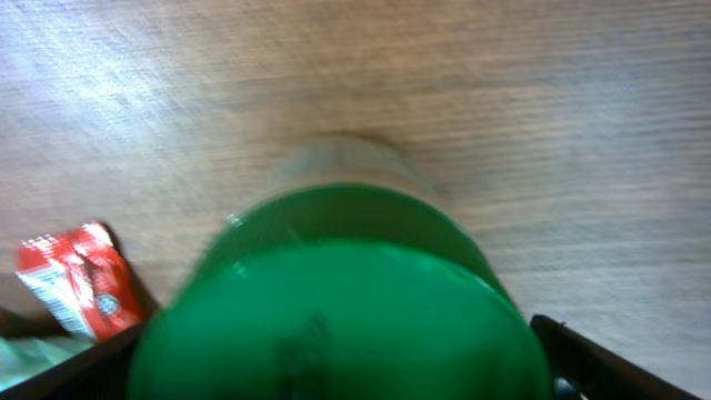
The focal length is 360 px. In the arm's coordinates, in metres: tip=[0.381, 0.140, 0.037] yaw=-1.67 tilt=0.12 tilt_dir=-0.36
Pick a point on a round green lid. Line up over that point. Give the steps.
Round green lid: pixel (344, 320)
Going straight down, the gripper lands at: (348, 250)
Offset right in the picture ≈ -0.001 m
Offset up in the picture ≈ 0.022 m (measured in the arm's xy plane; from this camera angle, the point appears below the landing spot)
Picture right, in the arm's axes = (cos(yaw), sin(yaw)) = (cos(-1.67), sin(-1.67)) = (-0.099, -0.995)
Picture up, in the arm's axes = (-sin(yaw), cos(yaw)) = (0.995, -0.099)
Move = offset right × picture right + offset up × picture up = -0.001 × (-0.099, -0.995) + 0.022 × (0.995, -0.099) = (0.022, -0.001) m
Goal = tip + move = (0.381, 0.140) + (0.022, -0.001) = (0.403, 0.139) m
Distance to move = √(0.022² + (-0.001)²) = 0.022 m
Lined up already (within 0.02 m)? 0.022 ≥ 0.02, so no
